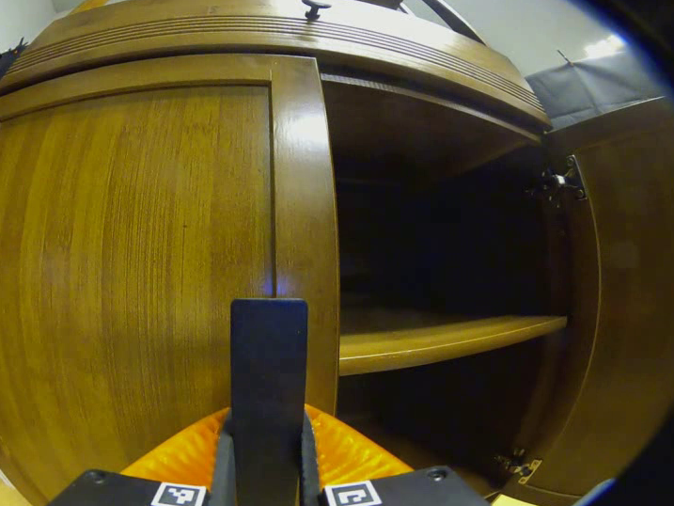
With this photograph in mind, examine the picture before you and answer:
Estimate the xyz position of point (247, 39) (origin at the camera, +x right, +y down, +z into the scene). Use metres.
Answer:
(-0.052, -0.185, 0.166)

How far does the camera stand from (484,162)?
0.39 m

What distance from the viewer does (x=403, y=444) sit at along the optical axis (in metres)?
0.45

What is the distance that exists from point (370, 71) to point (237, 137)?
0.480 ft

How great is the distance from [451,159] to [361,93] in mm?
224

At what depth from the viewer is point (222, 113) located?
16.0 centimetres

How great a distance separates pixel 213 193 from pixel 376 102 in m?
0.19

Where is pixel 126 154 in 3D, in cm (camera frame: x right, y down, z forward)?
(-12.2, -7.1, 14.0)

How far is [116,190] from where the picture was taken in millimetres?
137

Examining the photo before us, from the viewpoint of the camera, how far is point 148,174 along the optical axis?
14.3 cm

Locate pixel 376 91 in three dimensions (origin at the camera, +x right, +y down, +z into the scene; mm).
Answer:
(43, -158, 229)

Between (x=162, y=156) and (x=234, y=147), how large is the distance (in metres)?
0.04

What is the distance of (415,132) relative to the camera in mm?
318

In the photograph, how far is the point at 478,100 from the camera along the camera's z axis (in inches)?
9.90

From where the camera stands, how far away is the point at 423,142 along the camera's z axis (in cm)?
34.9

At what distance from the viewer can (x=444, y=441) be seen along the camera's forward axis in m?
0.41

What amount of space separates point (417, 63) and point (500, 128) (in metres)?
0.13

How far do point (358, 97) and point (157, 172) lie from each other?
18.9 centimetres
